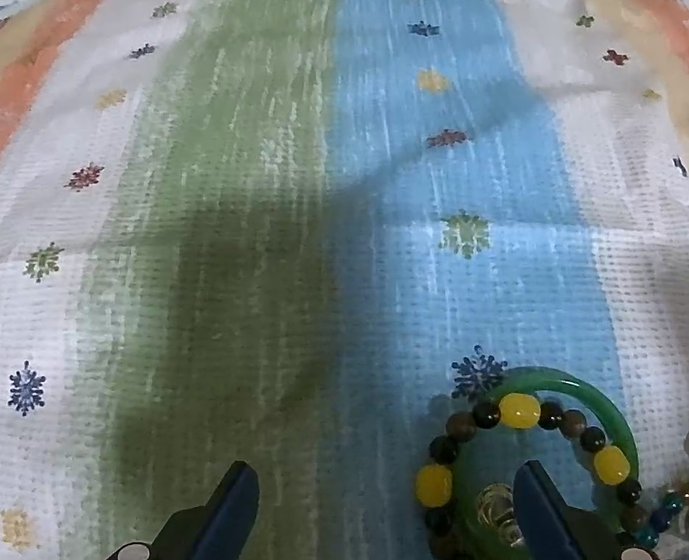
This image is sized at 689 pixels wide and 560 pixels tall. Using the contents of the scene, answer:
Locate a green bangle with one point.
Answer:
(577,387)

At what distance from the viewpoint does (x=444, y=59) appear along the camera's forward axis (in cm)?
24.2

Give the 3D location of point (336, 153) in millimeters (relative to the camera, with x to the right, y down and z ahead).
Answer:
(-4, -59, 203)

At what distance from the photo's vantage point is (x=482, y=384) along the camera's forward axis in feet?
0.493

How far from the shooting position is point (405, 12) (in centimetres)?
27.0

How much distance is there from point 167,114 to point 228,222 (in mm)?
91

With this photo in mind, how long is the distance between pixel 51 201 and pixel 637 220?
29.4 cm

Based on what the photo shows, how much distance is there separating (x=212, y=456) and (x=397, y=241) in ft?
0.349

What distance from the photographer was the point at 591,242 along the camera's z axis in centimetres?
17.5

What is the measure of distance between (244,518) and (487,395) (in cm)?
9.0

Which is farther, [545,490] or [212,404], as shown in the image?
[212,404]

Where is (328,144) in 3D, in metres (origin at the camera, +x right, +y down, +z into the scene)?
(-0.008, -0.065, 0.206)

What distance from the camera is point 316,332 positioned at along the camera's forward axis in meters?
0.161

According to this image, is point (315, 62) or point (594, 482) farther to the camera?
point (315, 62)

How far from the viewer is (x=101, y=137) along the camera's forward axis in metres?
0.218

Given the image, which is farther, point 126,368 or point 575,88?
point 575,88

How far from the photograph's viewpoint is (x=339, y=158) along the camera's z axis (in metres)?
0.202

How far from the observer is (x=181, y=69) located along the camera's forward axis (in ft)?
0.796
